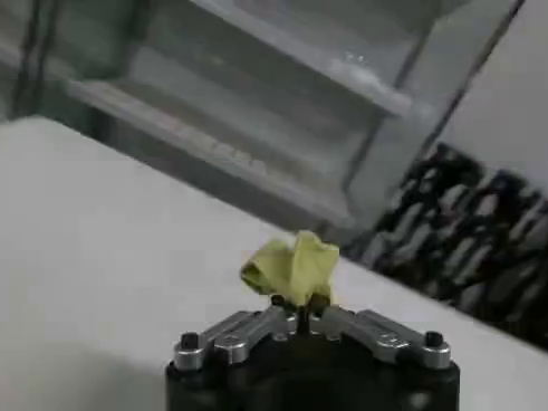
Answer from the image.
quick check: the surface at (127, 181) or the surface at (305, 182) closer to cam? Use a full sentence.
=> In the comparison between the surface at (127, 181) and the surface at (305, 182), the closer to the camera is the surface at (127, 181).
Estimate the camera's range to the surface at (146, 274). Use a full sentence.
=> The range from the camera to the surface at (146, 274) is 1.3 ft.
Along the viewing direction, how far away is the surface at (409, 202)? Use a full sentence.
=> Measured from the camera, the surface at (409, 202) is 4.4 ft away.
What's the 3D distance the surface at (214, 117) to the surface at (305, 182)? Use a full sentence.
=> The 3D distance between the surface at (214, 117) and the surface at (305, 182) comes to 1.4 ft.
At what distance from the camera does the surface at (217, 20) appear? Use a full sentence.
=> From the lens, the surface at (217, 20) is about 4.2 ft away.
